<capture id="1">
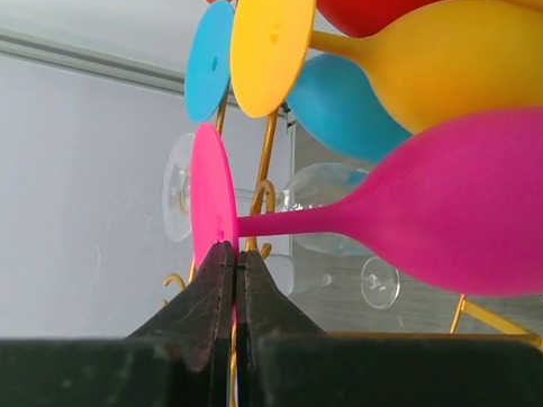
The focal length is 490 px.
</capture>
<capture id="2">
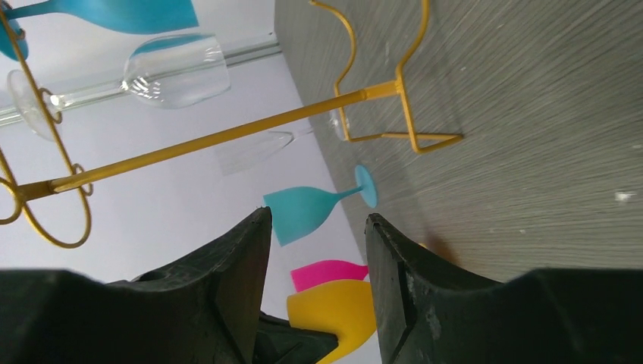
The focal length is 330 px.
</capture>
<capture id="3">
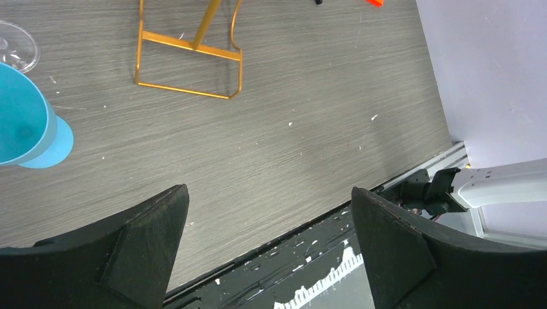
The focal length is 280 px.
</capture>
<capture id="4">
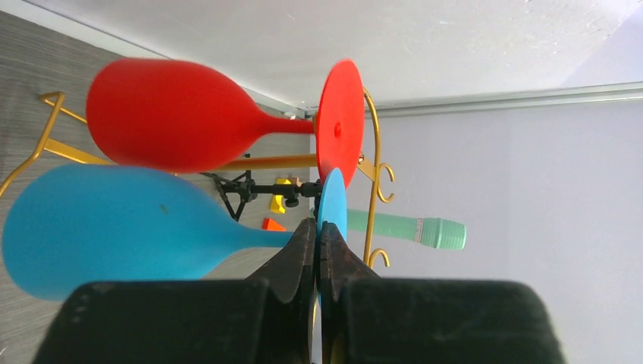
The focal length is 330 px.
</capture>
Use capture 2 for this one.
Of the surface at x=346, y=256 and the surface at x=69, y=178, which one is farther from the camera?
The surface at x=346, y=256 is further away.

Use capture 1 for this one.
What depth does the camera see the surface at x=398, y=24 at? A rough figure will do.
The surface at x=398, y=24 sits about 24 centimeters away.

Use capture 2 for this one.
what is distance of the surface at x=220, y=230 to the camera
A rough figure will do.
Roughly 77 centimeters from the viewpoint.

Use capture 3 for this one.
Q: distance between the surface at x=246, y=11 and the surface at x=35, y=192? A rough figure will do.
My estimate is 43 centimeters.

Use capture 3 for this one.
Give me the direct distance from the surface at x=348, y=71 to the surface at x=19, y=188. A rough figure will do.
The distance is about 60 centimeters.

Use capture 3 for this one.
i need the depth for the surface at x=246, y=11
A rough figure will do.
It's roughly 51 centimeters from the lens.

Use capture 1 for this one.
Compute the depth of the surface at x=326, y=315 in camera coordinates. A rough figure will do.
It's roughly 71 centimeters from the lens.

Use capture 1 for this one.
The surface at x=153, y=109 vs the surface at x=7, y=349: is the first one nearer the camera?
No

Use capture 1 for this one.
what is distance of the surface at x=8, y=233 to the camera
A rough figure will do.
66 centimeters, roughly.

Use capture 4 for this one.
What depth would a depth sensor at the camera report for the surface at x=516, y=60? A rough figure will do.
Somewhere near 53 centimeters.

